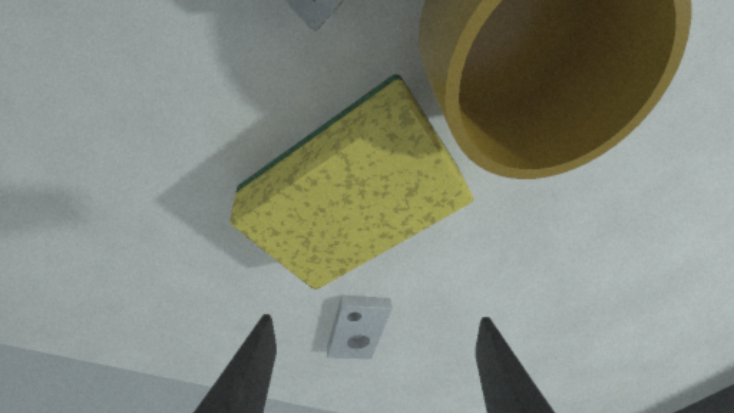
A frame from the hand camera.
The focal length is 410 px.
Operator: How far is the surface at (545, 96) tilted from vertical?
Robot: about 4 deg
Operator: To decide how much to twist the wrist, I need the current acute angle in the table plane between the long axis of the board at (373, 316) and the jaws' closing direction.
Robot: about 77 deg
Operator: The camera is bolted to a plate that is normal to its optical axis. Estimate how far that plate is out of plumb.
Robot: about 52 deg
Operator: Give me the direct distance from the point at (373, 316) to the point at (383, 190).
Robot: about 12.5 centimetres
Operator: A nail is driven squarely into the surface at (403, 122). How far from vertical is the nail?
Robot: about 0 deg
